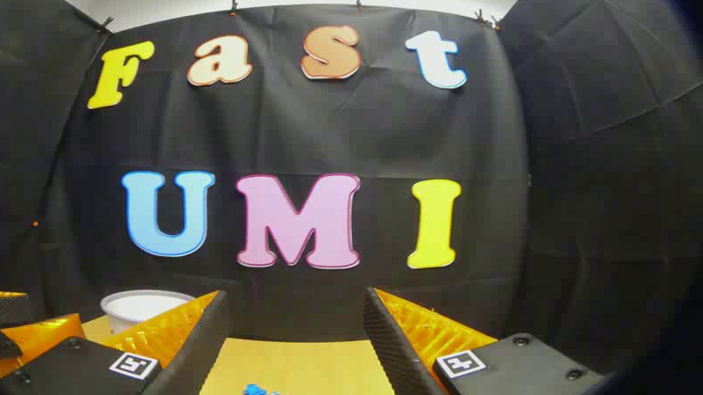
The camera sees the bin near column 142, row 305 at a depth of 46 centimeters.
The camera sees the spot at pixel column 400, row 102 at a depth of 90 centimeters.
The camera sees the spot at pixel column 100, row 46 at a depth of 72 centimeters.
